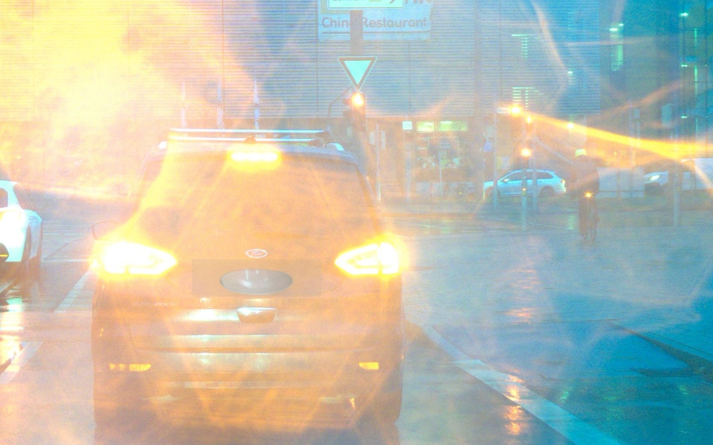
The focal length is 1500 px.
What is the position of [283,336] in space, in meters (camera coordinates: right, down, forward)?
(-0.40, 0.61, 8.12)

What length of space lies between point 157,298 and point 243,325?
49 centimetres

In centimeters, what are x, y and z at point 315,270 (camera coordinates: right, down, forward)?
(-22, 26, 812)

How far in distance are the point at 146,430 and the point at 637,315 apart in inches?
323

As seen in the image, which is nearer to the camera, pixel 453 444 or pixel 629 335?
pixel 453 444

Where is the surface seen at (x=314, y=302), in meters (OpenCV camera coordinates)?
(-0.23, 0.43, 8.15)

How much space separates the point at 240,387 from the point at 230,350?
0.66 ft

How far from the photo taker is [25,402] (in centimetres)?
789

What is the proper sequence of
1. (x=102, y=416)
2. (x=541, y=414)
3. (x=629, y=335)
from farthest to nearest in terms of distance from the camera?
(x=629, y=335) → (x=541, y=414) → (x=102, y=416)

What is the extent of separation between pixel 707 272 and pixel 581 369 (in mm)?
7984

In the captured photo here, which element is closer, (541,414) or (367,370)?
(367,370)

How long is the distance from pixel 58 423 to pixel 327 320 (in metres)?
1.54

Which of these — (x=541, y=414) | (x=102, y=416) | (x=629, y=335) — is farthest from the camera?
(x=629, y=335)

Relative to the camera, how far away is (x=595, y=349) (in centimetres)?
1335

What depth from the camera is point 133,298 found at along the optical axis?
8.12 metres

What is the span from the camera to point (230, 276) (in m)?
8.11

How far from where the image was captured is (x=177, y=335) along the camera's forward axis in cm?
807

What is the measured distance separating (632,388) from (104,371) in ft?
14.9

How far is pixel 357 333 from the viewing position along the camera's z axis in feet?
26.8

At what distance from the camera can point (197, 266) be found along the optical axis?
26.6 ft

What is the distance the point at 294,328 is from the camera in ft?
26.6

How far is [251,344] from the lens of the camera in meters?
8.05
